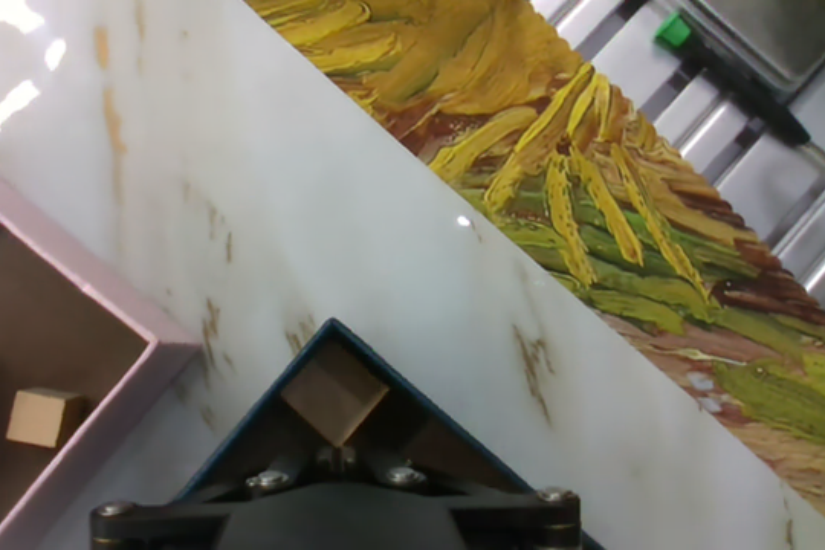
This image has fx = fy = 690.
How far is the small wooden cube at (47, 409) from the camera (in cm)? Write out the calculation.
Physical span ~ 2.1 cm
Opposite edges: (41, 445), (52, 389)
Span in pixels = sqrt((52 - 41)**2 + (445 - 389)**2) = 57 px
Distance from the camera = focal length * physical span / span in pixels = 690 * 2.1 / 57 = 25.4 cm
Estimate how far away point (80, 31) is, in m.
0.310
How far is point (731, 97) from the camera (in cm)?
31.5
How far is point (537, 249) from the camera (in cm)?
30.3
